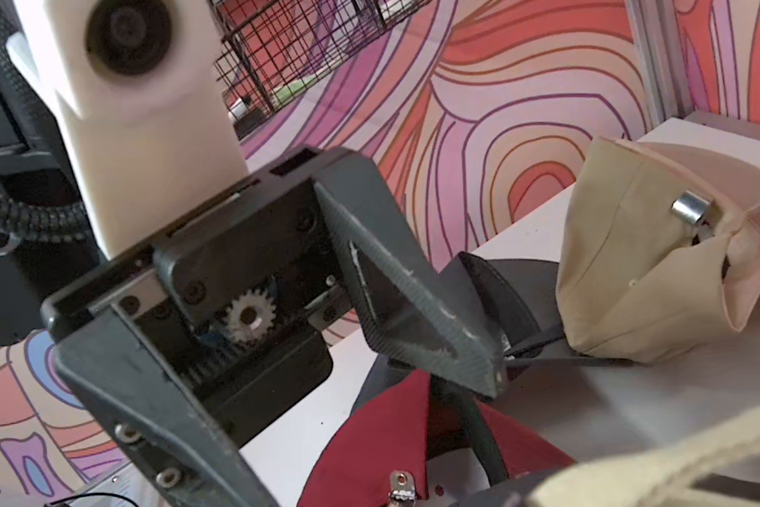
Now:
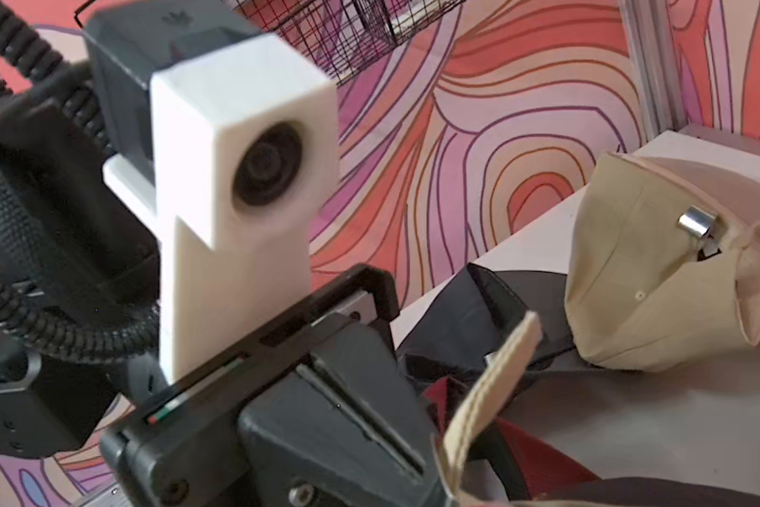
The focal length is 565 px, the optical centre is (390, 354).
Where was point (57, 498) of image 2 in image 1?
[60, 484]
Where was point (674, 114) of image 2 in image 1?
[680, 101]
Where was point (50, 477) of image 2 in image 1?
[52, 462]
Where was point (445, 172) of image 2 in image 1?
[443, 161]
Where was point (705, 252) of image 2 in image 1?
[700, 238]
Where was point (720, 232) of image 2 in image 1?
[716, 218]
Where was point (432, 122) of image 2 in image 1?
[430, 110]
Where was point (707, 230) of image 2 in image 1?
[702, 216]
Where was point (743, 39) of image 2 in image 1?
[748, 21]
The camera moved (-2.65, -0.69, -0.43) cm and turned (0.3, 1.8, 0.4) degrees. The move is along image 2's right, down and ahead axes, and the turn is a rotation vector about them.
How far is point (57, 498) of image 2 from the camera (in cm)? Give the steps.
Same point in image 1: (60, 484)
Lens distortion: small, but non-square pixels can throw off triangulation
Estimated depth ~ 77.3 cm
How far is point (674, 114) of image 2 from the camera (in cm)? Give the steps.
Same point in image 1: (680, 101)
Lens distortion: small, but non-square pixels can throw off triangulation
Estimated depth ~ 71.5 cm
